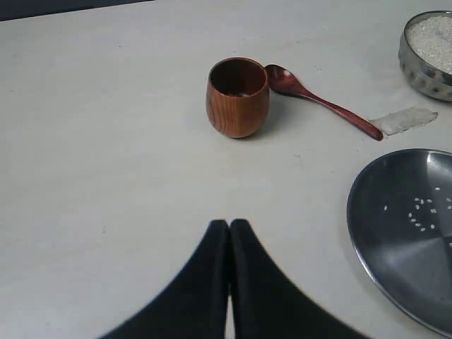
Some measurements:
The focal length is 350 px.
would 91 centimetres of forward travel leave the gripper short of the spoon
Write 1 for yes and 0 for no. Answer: 0
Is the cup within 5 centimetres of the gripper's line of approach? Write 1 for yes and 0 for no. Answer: 1
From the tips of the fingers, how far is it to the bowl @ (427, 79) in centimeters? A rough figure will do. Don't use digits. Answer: forty-three centimetres
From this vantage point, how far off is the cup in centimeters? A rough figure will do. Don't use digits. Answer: thirty-eight centimetres
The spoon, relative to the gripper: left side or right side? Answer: right
